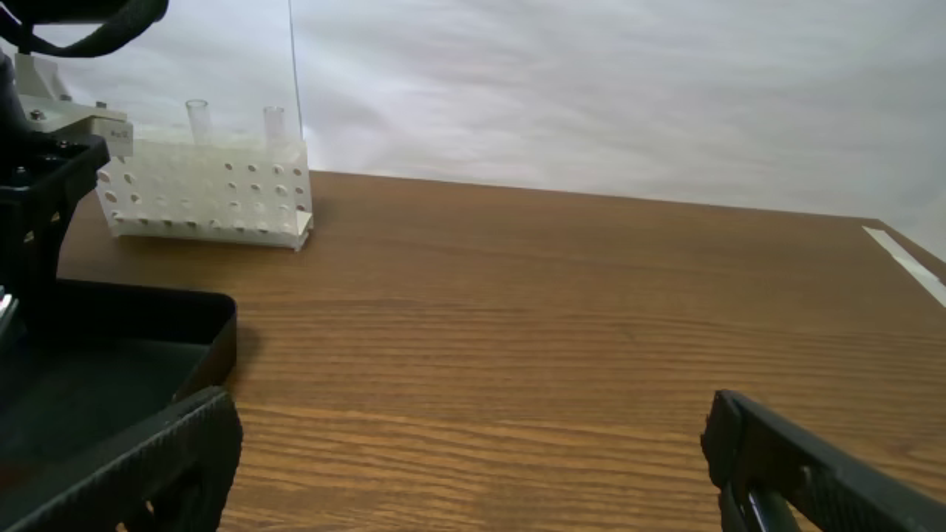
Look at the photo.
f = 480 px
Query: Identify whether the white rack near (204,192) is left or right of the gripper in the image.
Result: It's left for the white rack near (204,192).
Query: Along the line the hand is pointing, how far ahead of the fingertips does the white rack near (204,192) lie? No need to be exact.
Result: That'd be 32cm.
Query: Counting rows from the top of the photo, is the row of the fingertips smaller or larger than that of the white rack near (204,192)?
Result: The row number is larger for the fingertips.
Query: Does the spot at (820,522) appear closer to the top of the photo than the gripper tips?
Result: No.
